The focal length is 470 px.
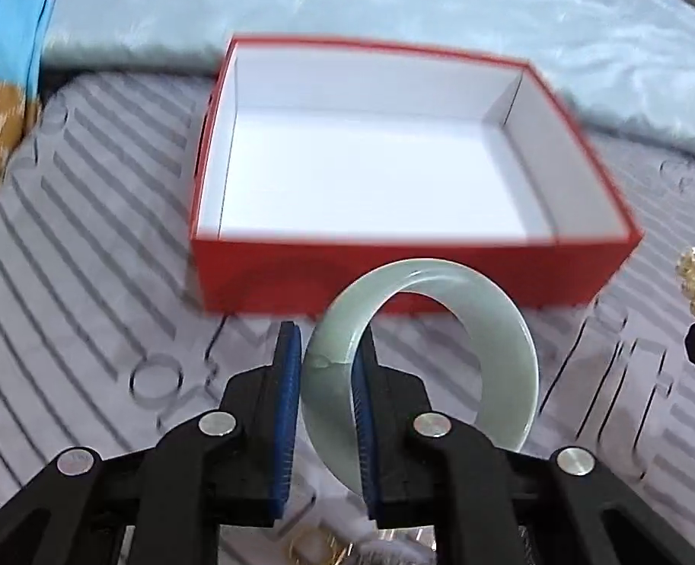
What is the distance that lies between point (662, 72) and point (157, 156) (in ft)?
1.910

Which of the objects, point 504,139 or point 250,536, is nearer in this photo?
point 250,536

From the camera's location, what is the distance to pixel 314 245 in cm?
19.7

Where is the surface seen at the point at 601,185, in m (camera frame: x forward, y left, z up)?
(0.248, -0.154, 0.053)

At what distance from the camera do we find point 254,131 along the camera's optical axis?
32.1 centimetres

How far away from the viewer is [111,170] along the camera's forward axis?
27.9 centimetres

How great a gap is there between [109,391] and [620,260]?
0.906 feet

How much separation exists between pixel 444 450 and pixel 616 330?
0.799 ft

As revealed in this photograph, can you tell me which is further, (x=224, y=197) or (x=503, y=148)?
(x=503, y=148)

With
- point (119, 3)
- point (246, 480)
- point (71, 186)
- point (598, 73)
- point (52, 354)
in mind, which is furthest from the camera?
point (598, 73)

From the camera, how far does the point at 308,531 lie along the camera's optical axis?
0.185 meters

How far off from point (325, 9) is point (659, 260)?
0.362 meters

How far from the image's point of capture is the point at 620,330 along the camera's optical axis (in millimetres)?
262

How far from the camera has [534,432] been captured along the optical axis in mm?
222

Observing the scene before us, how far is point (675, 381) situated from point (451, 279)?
222 mm

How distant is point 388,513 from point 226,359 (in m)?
0.169

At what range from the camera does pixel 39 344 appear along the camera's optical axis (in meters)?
0.204

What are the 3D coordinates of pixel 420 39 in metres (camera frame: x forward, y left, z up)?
(0.372, -0.068, 0.213)

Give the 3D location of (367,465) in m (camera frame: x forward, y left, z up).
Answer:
(0.076, -0.004, -0.031)

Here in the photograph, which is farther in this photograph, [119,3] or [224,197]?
[119,3]

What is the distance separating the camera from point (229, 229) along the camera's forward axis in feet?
0.881

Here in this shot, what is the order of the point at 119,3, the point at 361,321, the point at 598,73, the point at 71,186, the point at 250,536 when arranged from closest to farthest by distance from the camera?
the point at 361,321 < the point at 250,536 < the point at 71,186 < the point at 119,3 < the point at 598,73

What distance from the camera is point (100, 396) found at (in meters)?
0.199
